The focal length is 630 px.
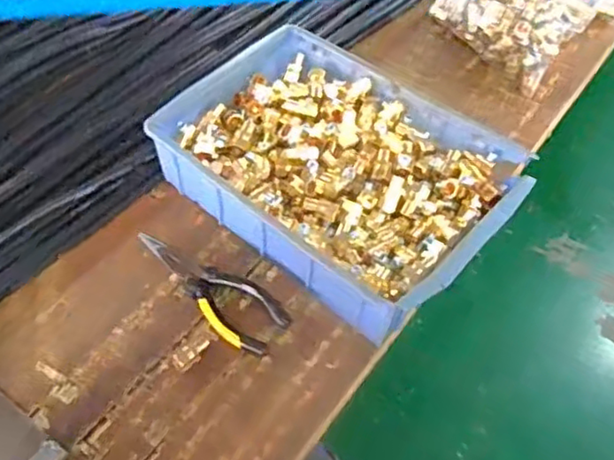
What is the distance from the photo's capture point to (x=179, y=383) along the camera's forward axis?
1.693 ft

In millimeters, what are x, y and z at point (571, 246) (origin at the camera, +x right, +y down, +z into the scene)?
(620, 38, 1483)

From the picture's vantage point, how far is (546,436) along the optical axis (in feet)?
4.179

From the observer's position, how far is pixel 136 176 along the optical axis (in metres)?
0.619

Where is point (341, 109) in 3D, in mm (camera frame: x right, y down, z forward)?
(33, -116, 607)

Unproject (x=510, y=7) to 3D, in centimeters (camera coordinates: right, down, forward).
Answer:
(22.8, -25.0, 70.8)

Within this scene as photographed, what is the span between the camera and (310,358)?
53.3 centimetres

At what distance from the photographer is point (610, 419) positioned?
125.2 centimetres

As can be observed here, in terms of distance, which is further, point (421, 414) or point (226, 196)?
point (421, 414)

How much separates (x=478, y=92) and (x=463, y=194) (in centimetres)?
20.9

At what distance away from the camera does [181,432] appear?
0.496 metres

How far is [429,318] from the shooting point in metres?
1.426

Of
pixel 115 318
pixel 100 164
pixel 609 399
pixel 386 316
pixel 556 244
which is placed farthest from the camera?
pixel 556 244

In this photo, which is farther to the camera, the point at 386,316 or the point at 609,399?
the point at 609,399

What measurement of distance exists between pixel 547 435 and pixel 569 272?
38.0 centimetres

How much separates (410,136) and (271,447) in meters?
0.306

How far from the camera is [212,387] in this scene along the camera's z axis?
51.7 centimetres

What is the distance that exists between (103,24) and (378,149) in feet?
1.242

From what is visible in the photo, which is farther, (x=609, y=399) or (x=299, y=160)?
(x=609, y=399)

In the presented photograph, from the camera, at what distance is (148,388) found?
1.678ft

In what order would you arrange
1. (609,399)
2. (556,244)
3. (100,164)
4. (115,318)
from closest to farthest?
(115,318), (100,164), (609,399), (556,244)

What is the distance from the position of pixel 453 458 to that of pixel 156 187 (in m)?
0.888

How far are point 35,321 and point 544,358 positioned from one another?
109.5 cm
